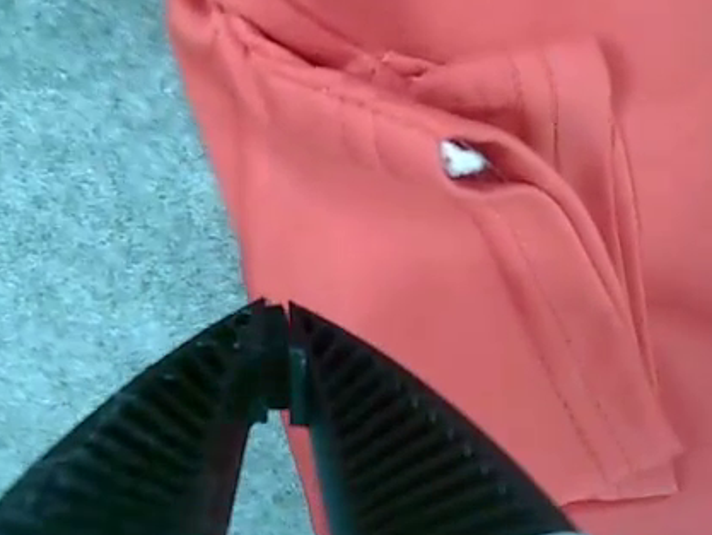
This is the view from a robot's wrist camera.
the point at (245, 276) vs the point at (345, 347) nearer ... the point at (345, 347)
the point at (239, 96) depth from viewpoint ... 150 mm
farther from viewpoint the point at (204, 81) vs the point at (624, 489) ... the point at (624, 489)
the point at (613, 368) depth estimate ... 181 mm
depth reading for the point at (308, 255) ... 167 mm
